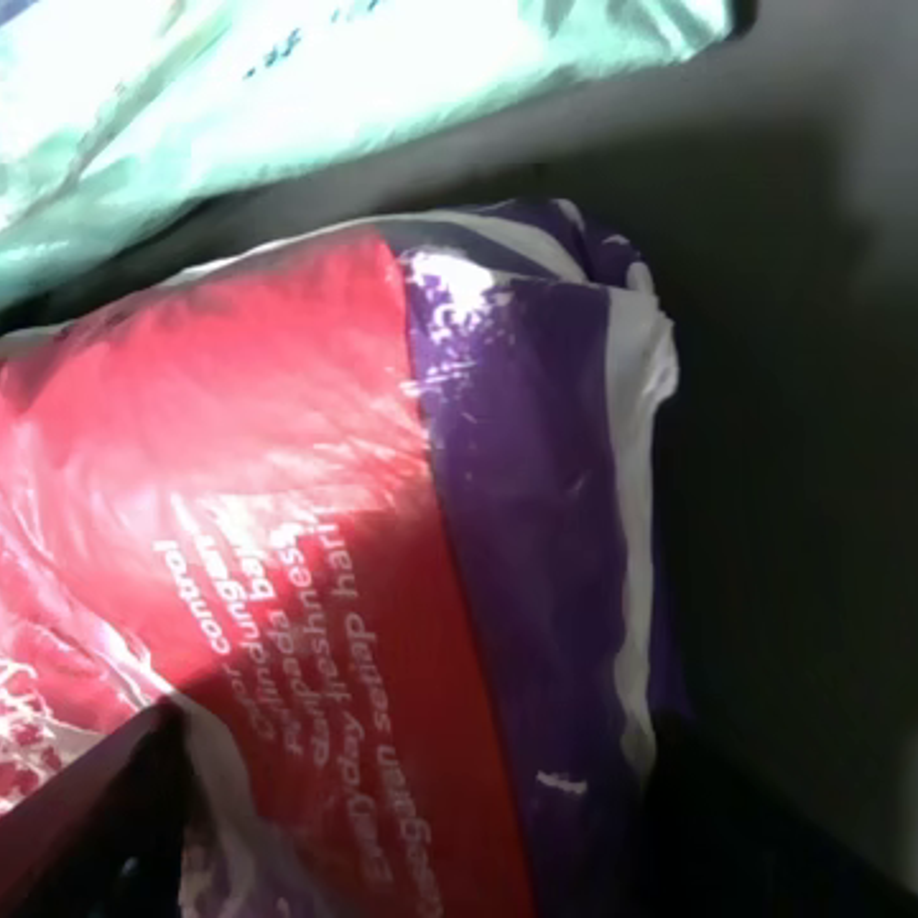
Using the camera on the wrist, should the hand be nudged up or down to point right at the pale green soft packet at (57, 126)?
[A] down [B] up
B
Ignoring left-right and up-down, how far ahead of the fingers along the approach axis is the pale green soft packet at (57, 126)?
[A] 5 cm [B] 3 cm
B
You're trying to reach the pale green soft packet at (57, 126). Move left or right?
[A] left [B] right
A
